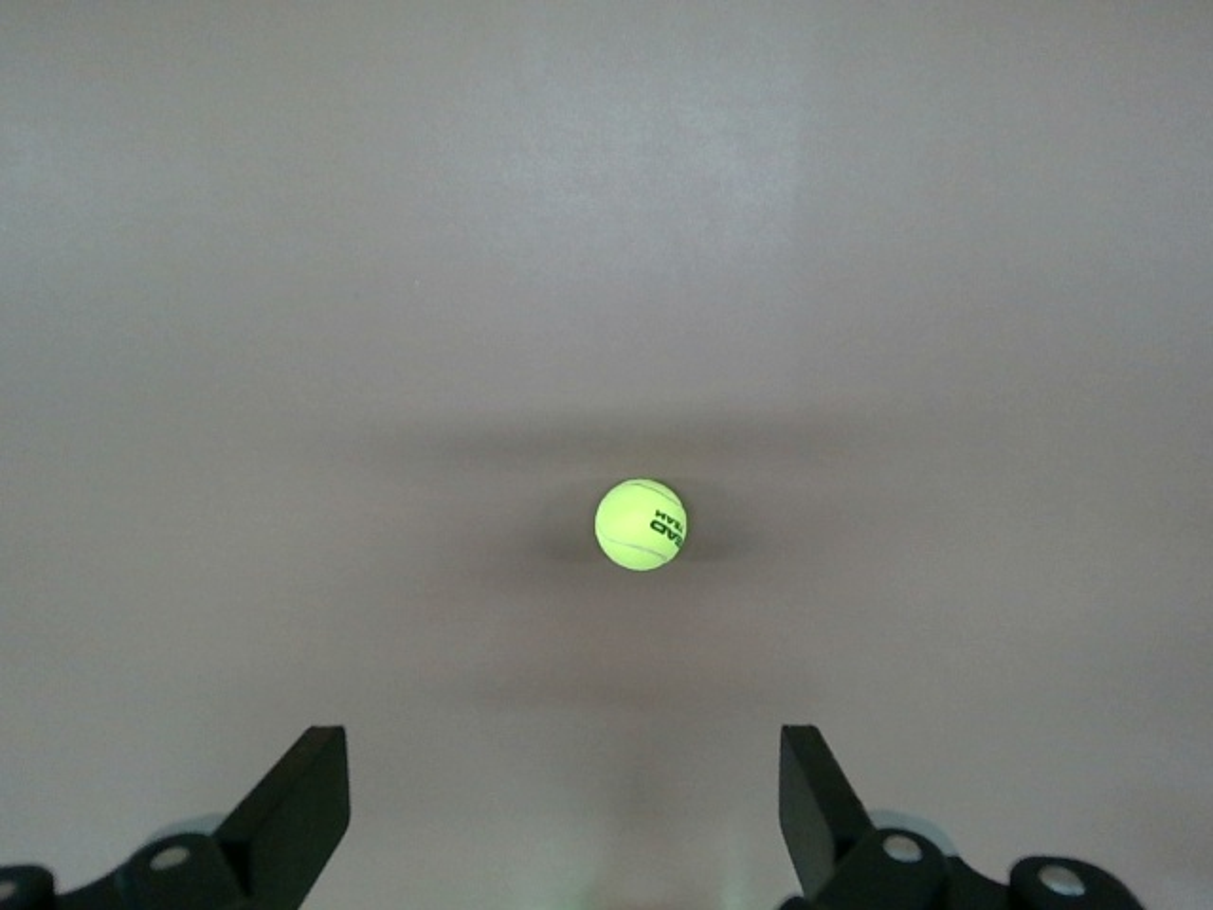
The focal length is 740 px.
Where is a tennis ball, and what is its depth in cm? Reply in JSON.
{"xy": [641, 516], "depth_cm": 47.5}
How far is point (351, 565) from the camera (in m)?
0.555
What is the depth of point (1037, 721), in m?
0.565
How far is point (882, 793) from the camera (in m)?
0.589
